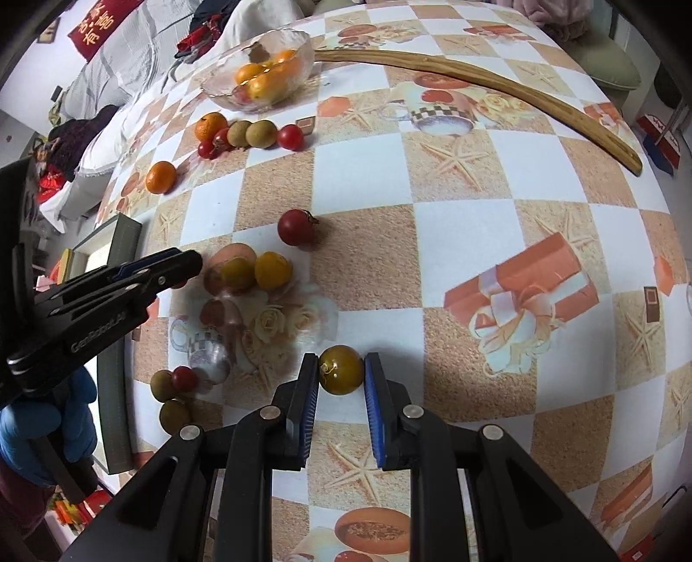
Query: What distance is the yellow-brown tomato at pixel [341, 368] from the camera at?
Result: The camera is 11.1cm from the yellow-brown tomato at pixel [341, 368].
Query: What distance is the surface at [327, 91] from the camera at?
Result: The camera is 19.8cm from the surface at [327, 91].
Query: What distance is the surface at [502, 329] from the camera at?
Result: The camera is 12.3cm from the surface at [502, 329].
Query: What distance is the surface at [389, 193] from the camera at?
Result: The camera is 15.9cm from the surface at [389, 193].
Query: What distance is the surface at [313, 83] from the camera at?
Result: The camera is 20.8cm from the surface at [313, 83].
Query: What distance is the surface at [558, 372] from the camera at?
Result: The camera is 10.7cm from the surface at [558, 372].
